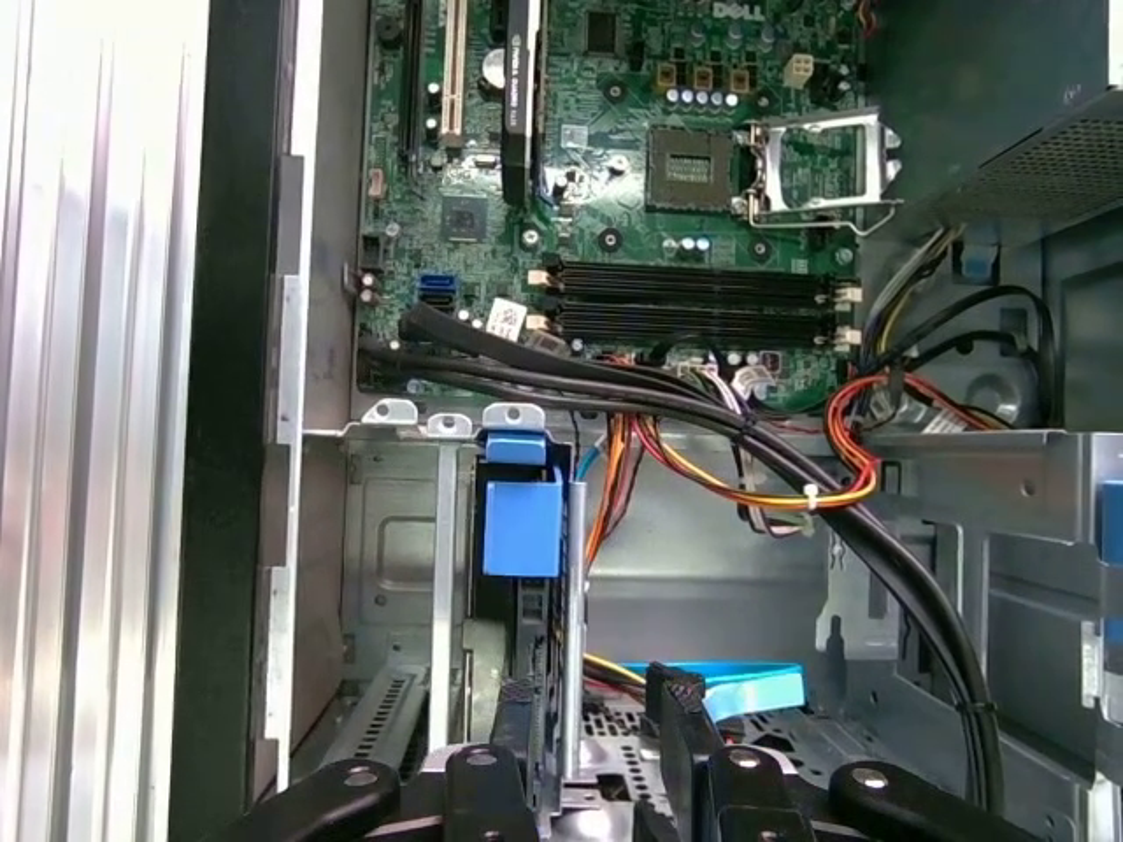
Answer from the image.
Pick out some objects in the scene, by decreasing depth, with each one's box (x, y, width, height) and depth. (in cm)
- blue plastic latch: [960, 244, 38, 38]; 35.9 cm
- black cable bundle: [862, 286, 201, 140]; 34.5 cm
- green motherboard: [356, 0, 506, 409]; 34.4 cm
- orange and yellow wire: [584, 416, 46, 152]; 28.0 cm
- orange and yellow wire: [630, 375, 367, 135]; 27.3 cm
- black cable bundle: [363, 305, 641, 507]; 26.4 cm
- blue plastic latch: [1098, 481, 25, 86]; 19.5 cm
- blue plastic latch: [483, 479, 80, 98]; 19.3 cm
- blue plastic latch: [484, 432, 63, 35]; 19.0 cm

